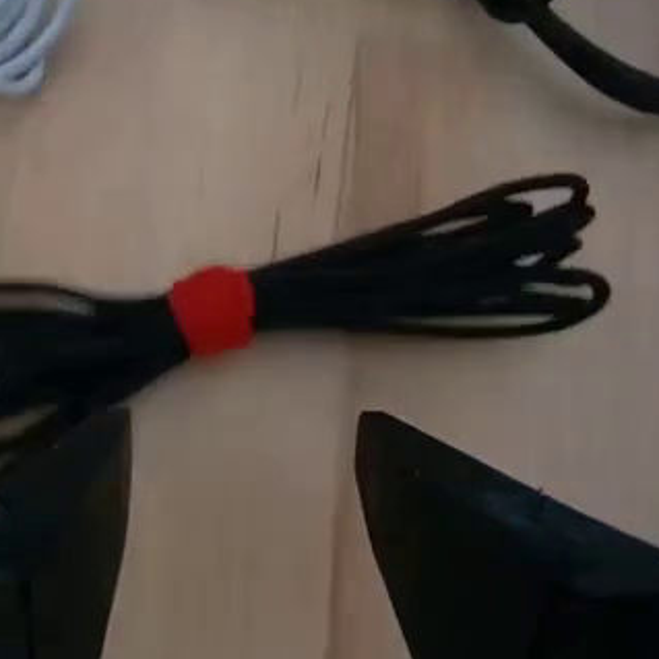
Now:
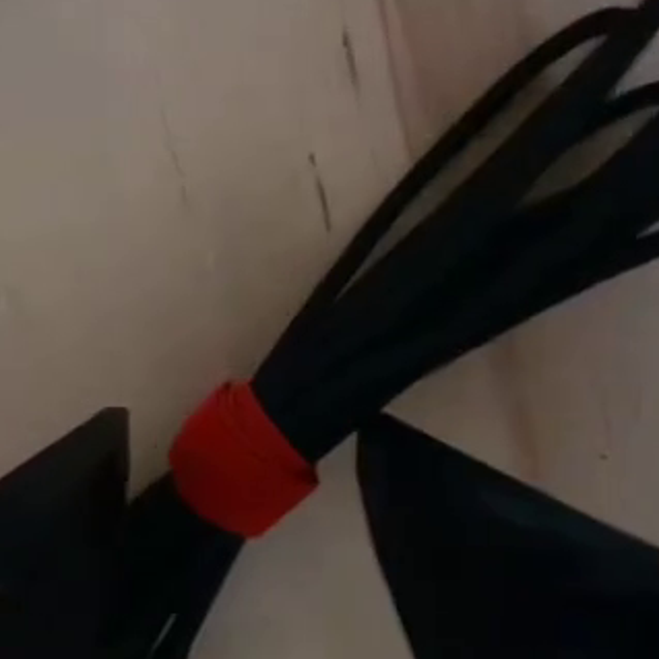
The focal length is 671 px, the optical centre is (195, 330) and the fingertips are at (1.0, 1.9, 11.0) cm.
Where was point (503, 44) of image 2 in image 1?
[405, 205]
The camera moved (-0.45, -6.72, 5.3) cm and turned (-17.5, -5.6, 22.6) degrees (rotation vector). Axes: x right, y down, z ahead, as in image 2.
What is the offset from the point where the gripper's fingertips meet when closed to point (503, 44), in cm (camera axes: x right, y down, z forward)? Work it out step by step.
Same point in image 1: (405, 205)
Lens distortion: small
Corrected for the turn = (405, 205) rotated by (17.5, 5.6, -22.6) degrees = (392, -134)
Shift in y = -134 - 44 = -178 px
Pixels from centre = -134 - 330 = -464 px
Depth = (focal length × move down - pixels from centre × move ahead) / shift = (671 × (-6.72) - (-464) × 5.3) / (-178) = (-4509.12 - (-2459.2)) / (-178) = -2049.92 / (-178) = 11.5 cm
Right of the camera = (x - centre x) × depth / focal length = (503 - 195) × 11.5 / 671 = 5.3 cm
Down from the camera = (y - centre y) × depth / focal length = (44 - 330) × 11.5 / 671 = -4.9 cm
Offset = (right, down, depth) - fingertips = (5.3, -4.9, 11.5) - (1.0, 1.9, 11.0) = (4.3, -6.8, 0.5) cm
Between the fingers? no
